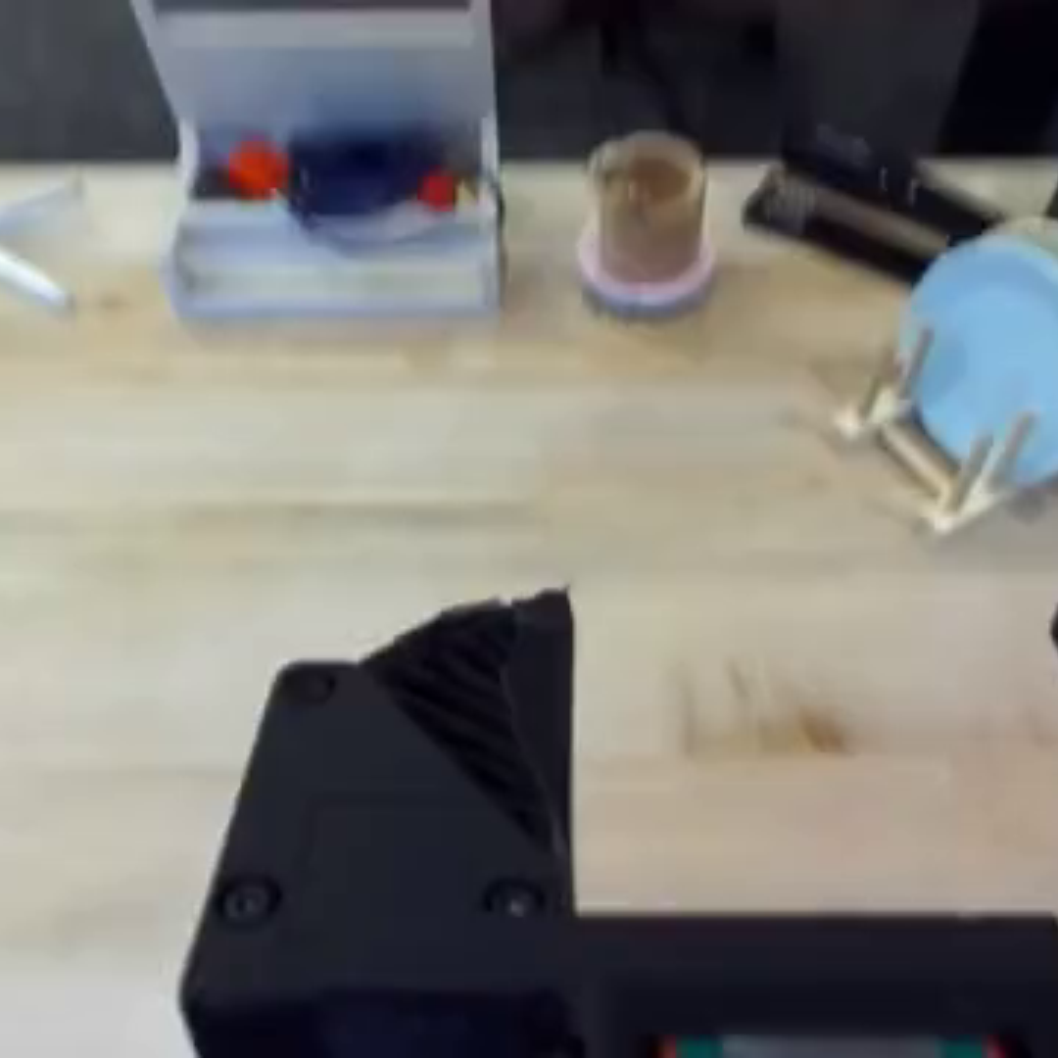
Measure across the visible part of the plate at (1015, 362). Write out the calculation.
True size ≈ 11.4 cm
Opposite edges: (985, 240), (1033, 482)
Apparent size = √((1033 - 985)² + (482 - 240)²) = 247 px
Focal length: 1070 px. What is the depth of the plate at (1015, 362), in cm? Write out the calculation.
Distance = focal length × true size / apparent size = 1070 × 11.4 / 247 = 49.4 cm
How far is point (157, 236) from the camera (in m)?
0.650
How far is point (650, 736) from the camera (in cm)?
46.5
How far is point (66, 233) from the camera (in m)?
0.652
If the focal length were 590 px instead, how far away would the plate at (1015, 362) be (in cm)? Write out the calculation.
Distance = focal length × true size / apparent size = 590 × 11.4 / 247 = 27.2 cm
